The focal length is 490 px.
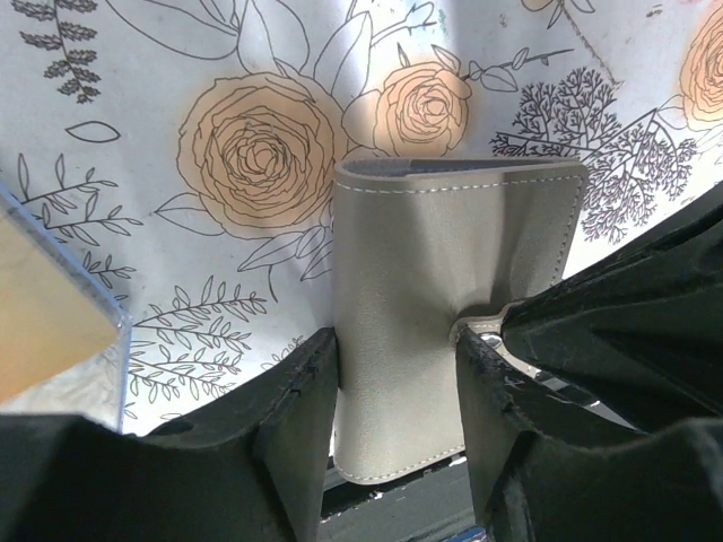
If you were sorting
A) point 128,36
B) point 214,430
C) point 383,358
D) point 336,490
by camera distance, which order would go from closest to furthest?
point 214,430 < point 128,36 < point 383,358 < point 336,490

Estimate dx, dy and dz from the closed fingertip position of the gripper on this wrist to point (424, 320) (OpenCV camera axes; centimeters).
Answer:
(0.7, -0.6, -1.1)

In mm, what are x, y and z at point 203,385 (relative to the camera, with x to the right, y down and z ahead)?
(-46, 34, 148)

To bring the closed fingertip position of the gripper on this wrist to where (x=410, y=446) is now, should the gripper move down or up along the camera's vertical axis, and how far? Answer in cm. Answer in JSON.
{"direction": "down", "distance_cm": 3.9}

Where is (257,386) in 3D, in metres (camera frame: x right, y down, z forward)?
(-0.020, 0.023, 0.097)

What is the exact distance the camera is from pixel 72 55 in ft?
0.326

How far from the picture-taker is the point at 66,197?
111 mm

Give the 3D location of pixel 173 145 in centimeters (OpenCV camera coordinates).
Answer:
(-4.2, -2.8, 11.2)

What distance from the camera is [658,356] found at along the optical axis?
10.3 centimetres

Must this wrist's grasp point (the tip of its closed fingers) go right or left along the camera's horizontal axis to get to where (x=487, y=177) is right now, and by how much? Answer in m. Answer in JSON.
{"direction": "right", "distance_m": 0.021}

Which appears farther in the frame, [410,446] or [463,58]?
[410,446]

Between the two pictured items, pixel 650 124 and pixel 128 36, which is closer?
pixel 128 36

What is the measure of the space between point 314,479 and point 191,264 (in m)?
0.062

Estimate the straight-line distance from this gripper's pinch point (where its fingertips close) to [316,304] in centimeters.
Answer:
2.6

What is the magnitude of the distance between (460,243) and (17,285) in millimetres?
102

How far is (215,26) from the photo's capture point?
0.103 metres

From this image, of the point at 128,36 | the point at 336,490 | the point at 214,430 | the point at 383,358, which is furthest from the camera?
the point at 336,490

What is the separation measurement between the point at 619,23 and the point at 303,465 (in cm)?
13.7

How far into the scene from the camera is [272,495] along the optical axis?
7.0cm

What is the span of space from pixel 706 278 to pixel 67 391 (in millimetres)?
152

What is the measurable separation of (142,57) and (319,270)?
0.215 ft

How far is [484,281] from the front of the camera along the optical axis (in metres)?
0.139

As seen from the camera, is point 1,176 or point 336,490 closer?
point 1,176

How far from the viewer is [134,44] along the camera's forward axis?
10.1 cm

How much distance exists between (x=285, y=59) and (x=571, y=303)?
8.8 cm

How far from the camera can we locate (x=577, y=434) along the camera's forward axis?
6.8 cm

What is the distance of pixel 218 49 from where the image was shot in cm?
10.5
